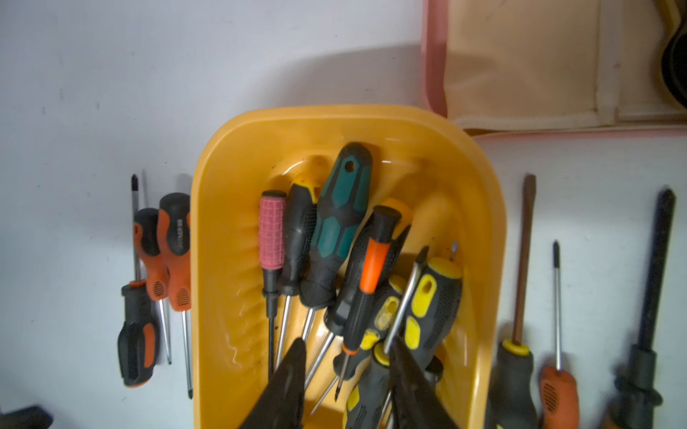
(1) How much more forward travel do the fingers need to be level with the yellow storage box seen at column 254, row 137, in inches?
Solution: 3.2 in.
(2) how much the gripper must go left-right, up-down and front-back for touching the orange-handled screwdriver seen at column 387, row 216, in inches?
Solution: Right: 0.9 in, then up: 1.1 in, then forward: 2.1 in.
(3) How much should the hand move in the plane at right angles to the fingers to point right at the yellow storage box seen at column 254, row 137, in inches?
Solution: Left: 2.1 in, then up: 2.4 in.
